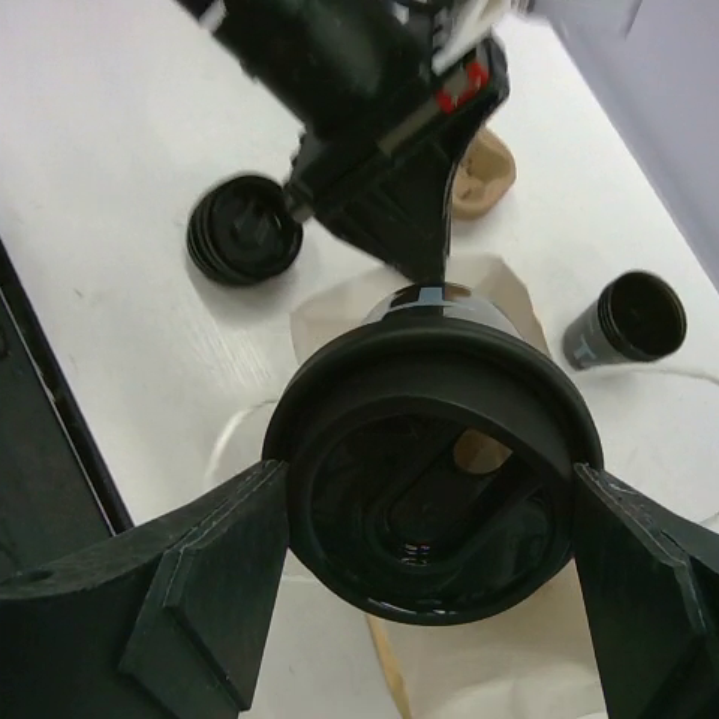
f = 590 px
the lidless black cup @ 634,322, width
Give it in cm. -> 11.1 centimetres
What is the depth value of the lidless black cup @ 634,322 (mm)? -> Looks like 616 millimetres.
